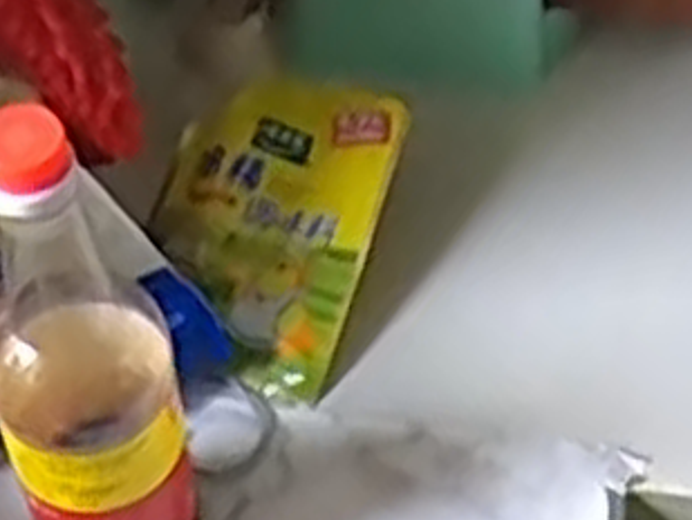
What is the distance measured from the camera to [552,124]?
95.6 cm

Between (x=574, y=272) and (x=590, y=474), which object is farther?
(x=574, y=272)

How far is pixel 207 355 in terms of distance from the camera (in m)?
0.800

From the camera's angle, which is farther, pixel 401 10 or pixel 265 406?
pixel 401 10

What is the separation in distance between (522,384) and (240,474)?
0.739 feet

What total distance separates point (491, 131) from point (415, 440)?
0.241 metres

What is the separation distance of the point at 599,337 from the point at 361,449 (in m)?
0.195

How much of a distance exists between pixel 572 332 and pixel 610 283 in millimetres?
36

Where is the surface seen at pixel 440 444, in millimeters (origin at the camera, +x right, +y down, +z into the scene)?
(47, 91, 792)

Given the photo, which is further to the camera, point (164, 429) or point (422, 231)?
point (422, 231)

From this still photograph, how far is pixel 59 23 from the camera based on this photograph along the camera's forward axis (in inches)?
27.54

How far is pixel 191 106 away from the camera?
0.898 m

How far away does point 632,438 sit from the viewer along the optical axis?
919mm

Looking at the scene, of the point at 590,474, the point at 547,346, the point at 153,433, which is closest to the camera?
the point at 153,433

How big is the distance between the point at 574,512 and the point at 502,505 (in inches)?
1.37

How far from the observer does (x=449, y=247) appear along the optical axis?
3.142 ft

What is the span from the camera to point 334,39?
96.4cm

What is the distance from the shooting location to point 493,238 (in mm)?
954

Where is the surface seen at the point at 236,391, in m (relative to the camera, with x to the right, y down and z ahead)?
(-0.056, 0.067, 0.819)

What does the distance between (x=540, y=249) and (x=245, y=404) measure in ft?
0.751

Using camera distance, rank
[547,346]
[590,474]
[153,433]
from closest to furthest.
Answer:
[153,433] → [590,474] → [547,346]

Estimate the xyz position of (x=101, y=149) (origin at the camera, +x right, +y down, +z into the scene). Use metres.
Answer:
(-0.117, -0.053, 0.766)

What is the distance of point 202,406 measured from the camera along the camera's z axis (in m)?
0.820
